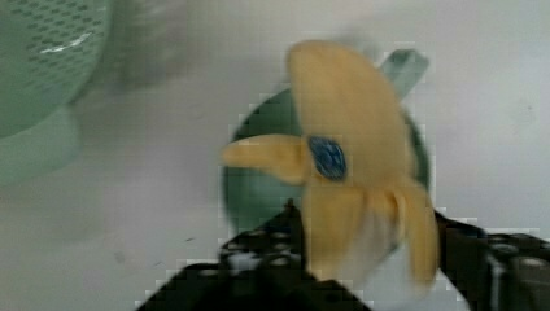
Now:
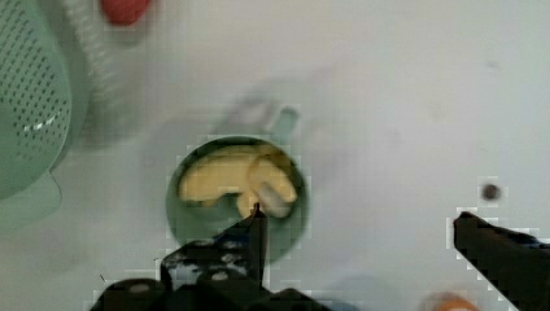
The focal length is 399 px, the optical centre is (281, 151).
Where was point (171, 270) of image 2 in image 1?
on the gripper
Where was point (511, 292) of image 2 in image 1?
on the gripper
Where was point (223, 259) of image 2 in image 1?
on the gripper
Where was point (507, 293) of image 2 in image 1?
on the gripper
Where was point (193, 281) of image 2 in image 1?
on the gripper
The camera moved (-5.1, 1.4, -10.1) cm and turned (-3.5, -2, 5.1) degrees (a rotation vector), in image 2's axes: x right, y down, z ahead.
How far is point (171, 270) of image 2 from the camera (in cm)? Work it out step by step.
Same point in image 1: it moves with the camera, so can't triangulate
Depth by eye: about 10.4 cm
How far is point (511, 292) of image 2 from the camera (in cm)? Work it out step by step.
Same point in image 1: it moves with the camera, so can't triangulate
Depth by eye: about 13.0 cm
